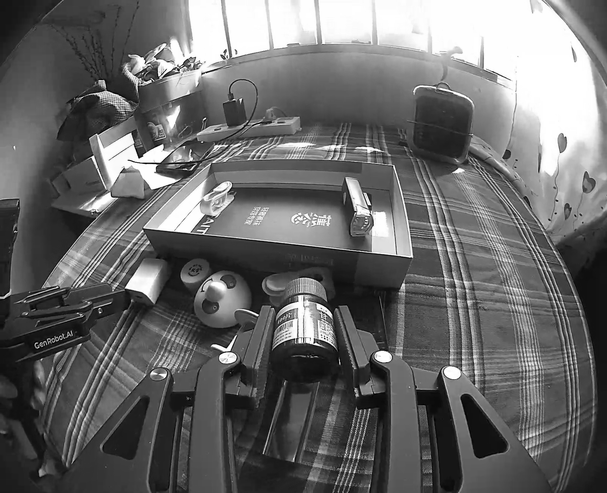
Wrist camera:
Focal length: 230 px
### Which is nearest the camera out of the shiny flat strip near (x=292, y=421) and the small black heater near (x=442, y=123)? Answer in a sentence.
Of the shiny flat strip near (x=292, y=421) and the small black heater near (x=442, y=123), the one in front from the camera's view is the shiny flat strip.

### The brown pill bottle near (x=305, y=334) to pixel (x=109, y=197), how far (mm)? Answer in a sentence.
A string stretched from the brown pill bottle near (x=305, y=334) to pixel (x=109, y=197) would measure 544 millimetres.

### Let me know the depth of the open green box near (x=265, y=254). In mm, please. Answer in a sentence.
The open green box near (x=265, y=254) has a depth from the camera of 172 millimetres.

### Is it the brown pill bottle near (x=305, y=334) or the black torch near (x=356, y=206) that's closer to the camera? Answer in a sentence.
Of the black torch near (x=356, y=206) and the brown pill bottle near (x=305, y=334), the one nearer the lens is the brown pill bottle.

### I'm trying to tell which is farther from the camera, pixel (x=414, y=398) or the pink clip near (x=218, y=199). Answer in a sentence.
Between pixel (x=414, y=398) and the pink clip near (x=218, y=199), the greater distance from the camera belongs to the pink clip near (x=218, y=199).

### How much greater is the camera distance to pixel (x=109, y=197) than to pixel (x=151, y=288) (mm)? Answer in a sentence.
Relative to pixel (x=151, y=288), pixel (x=109, y=197) is further back by 216 millimetres.

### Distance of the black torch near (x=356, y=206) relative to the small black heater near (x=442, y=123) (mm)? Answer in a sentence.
Going straight from the small black heater near (x=442, y=123) to the black torch near (x=356, y=206) covers 269 millimetres.

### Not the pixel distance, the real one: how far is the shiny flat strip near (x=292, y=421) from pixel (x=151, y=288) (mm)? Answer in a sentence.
distance from the shiny flat strip near (x=292, y=421) to pixel (x=151, y=288) is roughly 148 millimetres

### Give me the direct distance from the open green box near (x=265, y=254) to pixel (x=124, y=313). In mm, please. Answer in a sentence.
Going straight from the open green box near (x=265, y=254) to pixel (x=124, y=313) covers 150 millimetres.

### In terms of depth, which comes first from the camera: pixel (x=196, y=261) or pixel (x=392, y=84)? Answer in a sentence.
In the depth comparison of pixel (x=196, y=261) and pixel (x=392, y=84), the closer one is pixel (x=196, y=261).

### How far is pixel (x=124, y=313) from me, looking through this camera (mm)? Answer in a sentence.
The z-distance from the camera to pixel (x=124, y=313) is 167 millimetres.

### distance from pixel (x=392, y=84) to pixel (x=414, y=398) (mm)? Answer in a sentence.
Taking depth into account, pixel (x=392, y=84) and pixel (x=414, y=398) are 615 millimetres apart.

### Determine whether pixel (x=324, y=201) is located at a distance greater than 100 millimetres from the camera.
yes

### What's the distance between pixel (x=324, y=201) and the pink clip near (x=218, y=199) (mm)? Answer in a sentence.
Measured point to point, pixel (x=324, y=201) and the pink clip near (x=218, y=199) are 121 millimetres apart.

